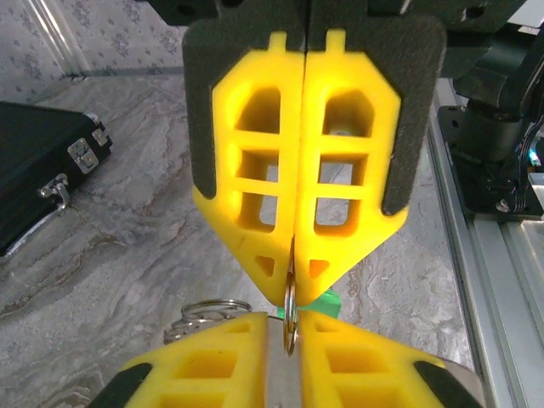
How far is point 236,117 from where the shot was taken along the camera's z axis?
75mm

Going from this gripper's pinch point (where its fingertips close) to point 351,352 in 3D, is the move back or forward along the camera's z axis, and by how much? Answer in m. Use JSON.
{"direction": "back", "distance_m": 0.022}

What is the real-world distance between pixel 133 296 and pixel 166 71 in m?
0.567

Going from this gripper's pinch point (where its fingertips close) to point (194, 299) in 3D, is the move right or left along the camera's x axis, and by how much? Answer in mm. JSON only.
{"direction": "left", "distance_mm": 76}

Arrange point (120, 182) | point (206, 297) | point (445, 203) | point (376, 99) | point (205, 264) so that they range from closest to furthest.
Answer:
point (376, 99) → point (206, 297) → point (205, 264) → point (445, 203) → point (120, 182)

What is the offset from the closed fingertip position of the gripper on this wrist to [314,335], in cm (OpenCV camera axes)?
(0.7, -0.6, -1.8)

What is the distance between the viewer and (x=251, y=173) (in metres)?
0.086

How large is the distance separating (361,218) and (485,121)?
329 millimetres

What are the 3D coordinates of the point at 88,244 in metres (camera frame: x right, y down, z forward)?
(-0.205, 0.044, 0.362)

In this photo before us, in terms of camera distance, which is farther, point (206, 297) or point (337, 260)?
point (206, 297)

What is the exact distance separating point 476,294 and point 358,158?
0.871 feet

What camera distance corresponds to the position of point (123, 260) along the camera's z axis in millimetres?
342

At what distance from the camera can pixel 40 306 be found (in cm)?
31.4

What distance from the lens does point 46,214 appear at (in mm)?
388

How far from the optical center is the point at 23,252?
364 millimetres

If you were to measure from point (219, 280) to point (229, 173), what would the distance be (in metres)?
0.252

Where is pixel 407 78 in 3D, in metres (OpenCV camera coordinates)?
(0.026, -0.025, 0.065)

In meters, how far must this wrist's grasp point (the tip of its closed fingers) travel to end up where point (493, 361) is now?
0.230

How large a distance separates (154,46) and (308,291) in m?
0.763

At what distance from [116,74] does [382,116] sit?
2.719 feet

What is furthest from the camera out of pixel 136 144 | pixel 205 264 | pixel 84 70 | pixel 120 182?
pixel 84 70

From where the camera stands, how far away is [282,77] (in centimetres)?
6.8

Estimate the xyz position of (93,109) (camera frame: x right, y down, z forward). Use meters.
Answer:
(-0.323, -0.168, 0.583)

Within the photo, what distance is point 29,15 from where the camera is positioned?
0.660m

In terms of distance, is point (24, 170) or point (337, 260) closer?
point (337, 260)

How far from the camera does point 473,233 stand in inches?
12.60

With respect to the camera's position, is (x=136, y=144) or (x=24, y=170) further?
(x=136, y=144)
